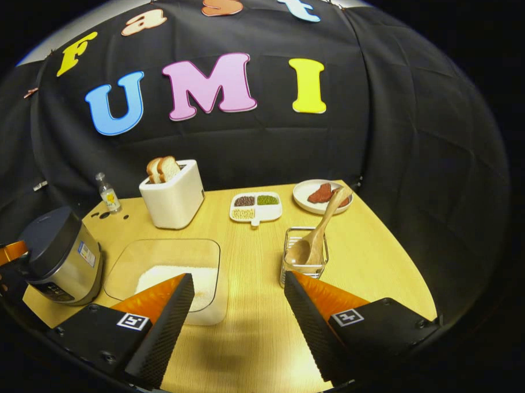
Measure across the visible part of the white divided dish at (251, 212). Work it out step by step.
Real size ≈ 17.3 cm
Edges: (229, 209), (282, 209)
Size in the image = 282 - 229 = 53 px
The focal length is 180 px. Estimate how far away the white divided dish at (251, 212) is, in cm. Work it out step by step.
Distance = focal length × real size / size in the image = 180 × 17.3 / 53 = 58.8 cm
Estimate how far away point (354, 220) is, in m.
0.469
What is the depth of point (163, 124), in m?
0.716
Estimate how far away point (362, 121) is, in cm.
73.6
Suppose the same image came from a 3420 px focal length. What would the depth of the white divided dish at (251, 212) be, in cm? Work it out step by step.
Distance = focal length × real size / size in the image = 3420 × 17.3 / 53 = 1116.3 cm
